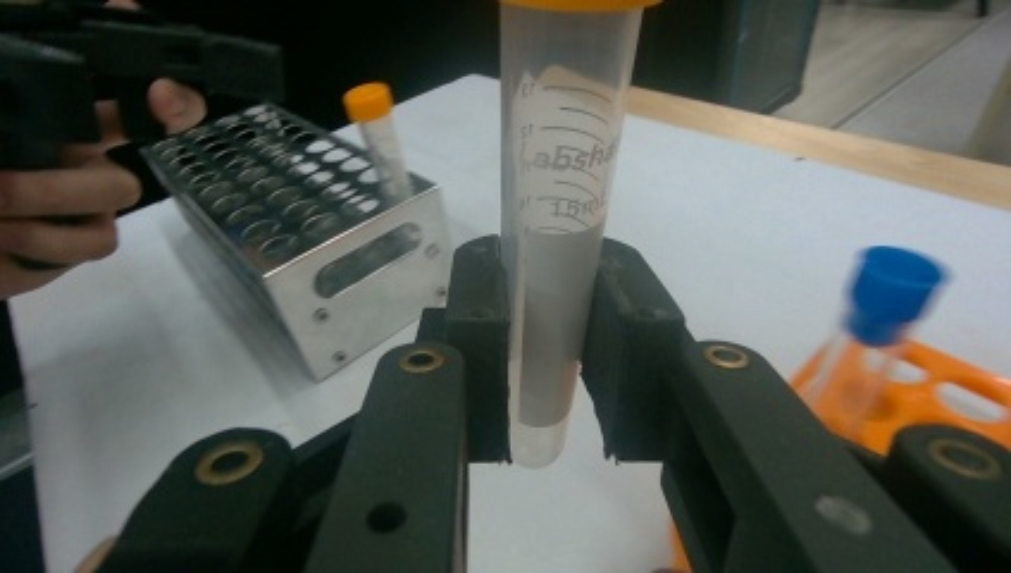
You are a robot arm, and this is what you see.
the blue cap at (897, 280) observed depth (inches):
4.3
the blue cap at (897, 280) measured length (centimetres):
2.2
